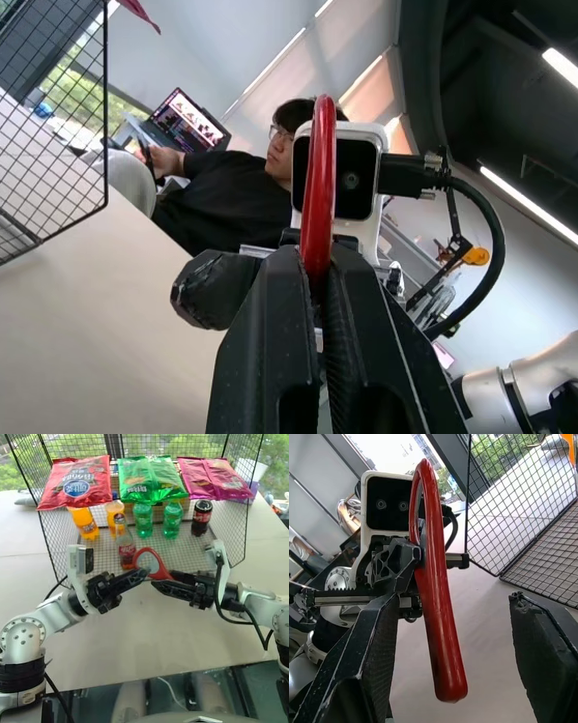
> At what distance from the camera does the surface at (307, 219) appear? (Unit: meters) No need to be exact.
0.09 meters.
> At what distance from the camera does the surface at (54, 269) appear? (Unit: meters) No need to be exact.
0.35 meters.
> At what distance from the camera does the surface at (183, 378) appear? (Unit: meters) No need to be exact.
0.35 meters.
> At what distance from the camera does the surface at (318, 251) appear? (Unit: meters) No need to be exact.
0.08 meters.
